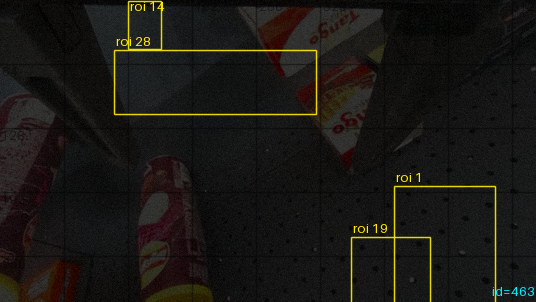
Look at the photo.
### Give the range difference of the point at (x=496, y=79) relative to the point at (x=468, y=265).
Approximately 0.073 meters.

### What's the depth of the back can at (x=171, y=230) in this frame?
Approximately 0.312 meters.

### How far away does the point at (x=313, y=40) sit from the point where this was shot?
Approximately 0.193 meters.

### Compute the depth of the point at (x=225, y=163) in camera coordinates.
Approximately 0.445 meters.

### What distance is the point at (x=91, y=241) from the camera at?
Approximately 0.478 meters.

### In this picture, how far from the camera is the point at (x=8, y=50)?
Approximately 0.070 meters.

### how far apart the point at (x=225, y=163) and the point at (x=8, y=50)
Approximately 0.379 meters.

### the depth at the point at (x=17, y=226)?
Approximately 0.196 meters.

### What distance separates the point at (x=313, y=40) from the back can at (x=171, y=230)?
Approximately 0.252 meters.

